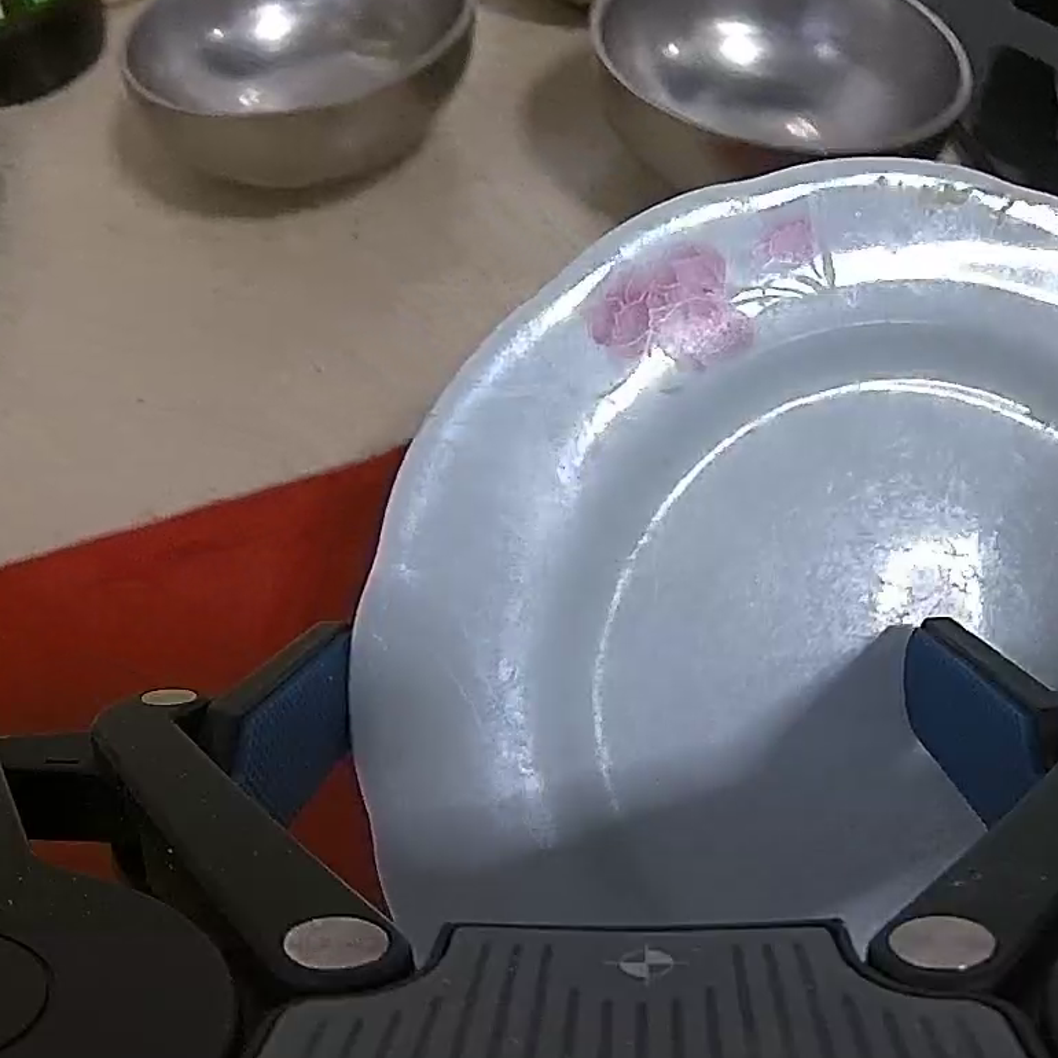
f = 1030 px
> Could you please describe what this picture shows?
A black gripper with blue pads is positioned at a white plate with a pink floral design, with two shiny metal bowls behind it on a beige surface and a red area to the left.
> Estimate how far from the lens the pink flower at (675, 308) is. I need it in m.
0.148 metres
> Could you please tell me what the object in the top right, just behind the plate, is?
A shiny metal bowl.
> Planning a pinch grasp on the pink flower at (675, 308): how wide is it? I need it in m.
0.021 metres
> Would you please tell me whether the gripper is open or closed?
It is open.
